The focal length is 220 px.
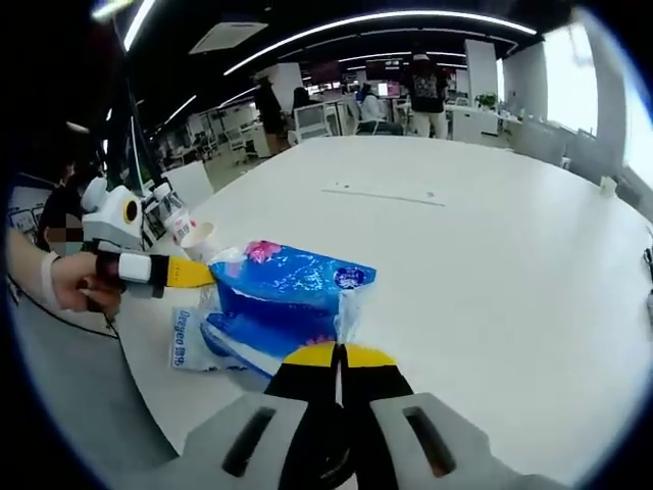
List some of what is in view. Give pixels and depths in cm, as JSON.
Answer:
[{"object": "desk", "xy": [511, 276], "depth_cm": 23.4}]

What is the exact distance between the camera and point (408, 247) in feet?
1.040

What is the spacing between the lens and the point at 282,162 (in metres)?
0.806

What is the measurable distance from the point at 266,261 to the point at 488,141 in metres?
4.052

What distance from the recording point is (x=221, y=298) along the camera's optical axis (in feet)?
0.511

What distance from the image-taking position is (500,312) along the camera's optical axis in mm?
201

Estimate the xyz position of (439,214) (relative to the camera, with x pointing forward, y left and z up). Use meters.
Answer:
(0.369, -0.194, 0.065)

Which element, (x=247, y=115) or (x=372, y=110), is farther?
(x=247, y=115)

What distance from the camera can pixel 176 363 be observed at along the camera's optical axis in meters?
0.200

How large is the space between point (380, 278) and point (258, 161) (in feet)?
13.797

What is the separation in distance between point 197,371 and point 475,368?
1.081ft

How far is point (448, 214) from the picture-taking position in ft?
1.192

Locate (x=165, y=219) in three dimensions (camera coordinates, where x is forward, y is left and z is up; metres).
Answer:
(0.300, 0.309, 0.053)

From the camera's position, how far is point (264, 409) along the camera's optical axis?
53 millimetres

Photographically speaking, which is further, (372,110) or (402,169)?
(372,110)

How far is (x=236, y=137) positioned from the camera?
4.111 m

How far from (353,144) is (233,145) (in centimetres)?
447.2

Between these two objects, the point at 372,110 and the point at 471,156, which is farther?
the point at 372,110
